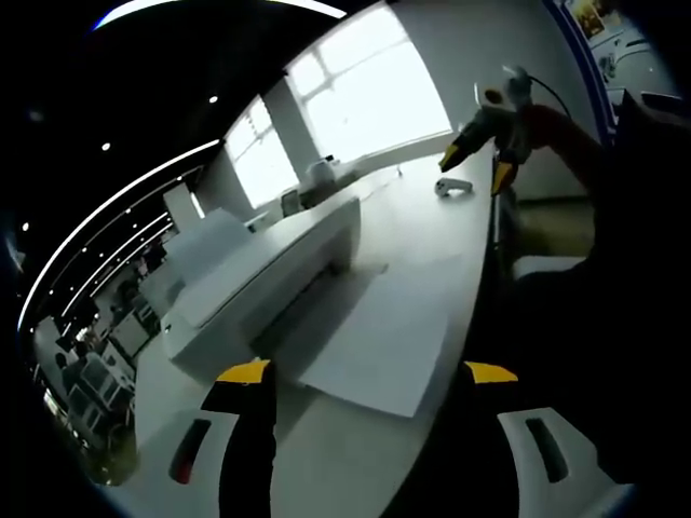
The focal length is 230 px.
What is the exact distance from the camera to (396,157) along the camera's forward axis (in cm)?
243.7

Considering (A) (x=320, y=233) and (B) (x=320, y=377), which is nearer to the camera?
(B) (x=320, y=377)

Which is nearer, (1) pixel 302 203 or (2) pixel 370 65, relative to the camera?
(2) pixel 370 65

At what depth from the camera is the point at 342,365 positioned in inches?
9.29

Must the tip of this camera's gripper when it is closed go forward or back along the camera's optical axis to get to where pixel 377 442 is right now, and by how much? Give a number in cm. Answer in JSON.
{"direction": "forward", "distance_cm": 4.4}

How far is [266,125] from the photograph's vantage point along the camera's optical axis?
2995 mm

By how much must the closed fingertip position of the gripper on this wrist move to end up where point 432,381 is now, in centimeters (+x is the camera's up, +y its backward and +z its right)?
(-7.7, -8.5, 7.6)

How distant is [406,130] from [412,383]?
2.60 metres

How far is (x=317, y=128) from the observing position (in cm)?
267.2

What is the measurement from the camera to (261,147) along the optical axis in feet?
10.78

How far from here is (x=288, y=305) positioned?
1.325 feet

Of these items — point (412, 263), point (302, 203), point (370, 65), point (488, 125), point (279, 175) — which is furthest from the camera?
point (279, 175)

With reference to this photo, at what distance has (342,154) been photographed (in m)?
2.76

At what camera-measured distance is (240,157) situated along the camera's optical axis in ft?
11.95

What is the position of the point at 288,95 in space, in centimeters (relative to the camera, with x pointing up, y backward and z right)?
(235.4, -251.0, -105.9)

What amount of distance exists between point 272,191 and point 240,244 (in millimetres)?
3698

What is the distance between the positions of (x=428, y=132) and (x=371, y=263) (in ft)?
7.36

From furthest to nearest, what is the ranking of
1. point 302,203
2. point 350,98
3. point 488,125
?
point 302,203, point 350,98, point 488,125

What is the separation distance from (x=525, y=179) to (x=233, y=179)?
5.07 m

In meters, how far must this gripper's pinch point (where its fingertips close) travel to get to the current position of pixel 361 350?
0.13

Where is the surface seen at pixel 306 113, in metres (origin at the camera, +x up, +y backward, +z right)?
(2.001, -2.588, -0.777)

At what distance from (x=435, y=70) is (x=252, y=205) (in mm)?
4109

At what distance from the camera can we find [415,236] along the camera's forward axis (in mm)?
523

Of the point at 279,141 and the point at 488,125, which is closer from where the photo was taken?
the point at 488,125

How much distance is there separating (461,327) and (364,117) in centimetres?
273.0

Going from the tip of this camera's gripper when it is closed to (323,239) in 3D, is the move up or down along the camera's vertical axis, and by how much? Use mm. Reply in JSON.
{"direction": "up", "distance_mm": 84}

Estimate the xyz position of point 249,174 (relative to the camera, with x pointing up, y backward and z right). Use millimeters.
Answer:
(1652, -3782, -2171)
